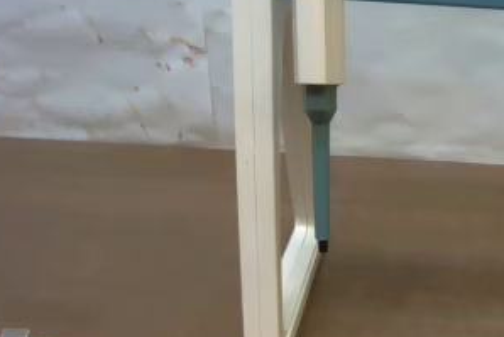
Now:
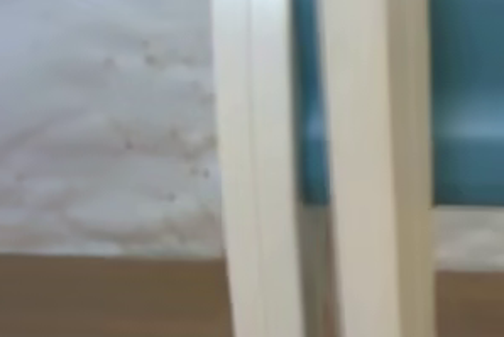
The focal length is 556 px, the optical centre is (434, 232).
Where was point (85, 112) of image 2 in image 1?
[62, 9]
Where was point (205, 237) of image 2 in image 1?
[165, 126]
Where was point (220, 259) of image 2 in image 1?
[176, 145]
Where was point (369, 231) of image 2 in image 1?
out of view
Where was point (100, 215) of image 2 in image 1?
[70, 103]
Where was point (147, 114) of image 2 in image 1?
[119, 13]
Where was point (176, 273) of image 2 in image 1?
[138, 152]
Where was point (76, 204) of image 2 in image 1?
[48, 91]
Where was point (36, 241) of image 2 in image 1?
[7, 125]
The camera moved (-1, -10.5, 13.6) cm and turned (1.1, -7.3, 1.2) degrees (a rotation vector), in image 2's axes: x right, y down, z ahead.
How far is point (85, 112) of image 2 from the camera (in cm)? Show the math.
In image 1: (62, 9)
Lens distortion: small
With the camera's turn undone = (62, 9) rotated by (-1.1, 7.3, -1.2) degrees = (155, 43)
Disparity in x = 155 - 85 = 70 px
Pixels from centre = 155 - 434 = -279 px
Depth = (focal length * move right - pixels from centre * move ahead) / disparity = (556 * (-1) - (-279) * 13.6) / 70 = (-556 - (-3794.4)) / 70 = 3238.4 / 70 = 46.3 cm
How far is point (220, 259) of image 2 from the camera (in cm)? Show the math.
In image 1: (176, 145)
Lens distortion: small
With the camera's turn undone = (176, 145) rotated by (-1.1, 7.3, -1.2) degrees = (257, 164)
Disparity in y = 164 - 259 = -95 px
Pixels from centre = 164 - 232 = -68 px
Depth = (focal length * move down - pixels from centre * move ahead) / disparity = (556 * (-10.5) - (-68) * 13.6) / (-95) = (-5838 - (-924.8)) / (-95) = -4913.2 / (-95) = 51.7 cm
